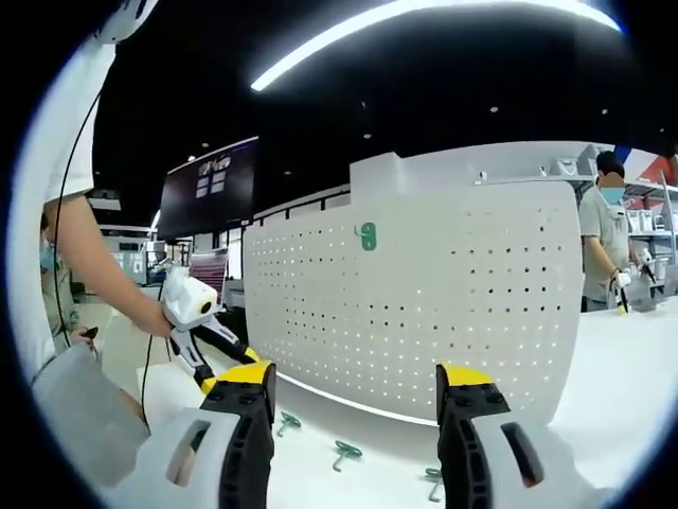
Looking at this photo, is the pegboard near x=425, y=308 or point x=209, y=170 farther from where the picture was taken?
point x=209, y=170
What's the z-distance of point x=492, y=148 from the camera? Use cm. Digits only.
216.1
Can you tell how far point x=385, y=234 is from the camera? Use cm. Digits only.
33.9
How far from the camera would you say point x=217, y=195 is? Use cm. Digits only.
71.8
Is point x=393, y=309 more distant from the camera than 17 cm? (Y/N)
Y
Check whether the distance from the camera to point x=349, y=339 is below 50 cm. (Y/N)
Y
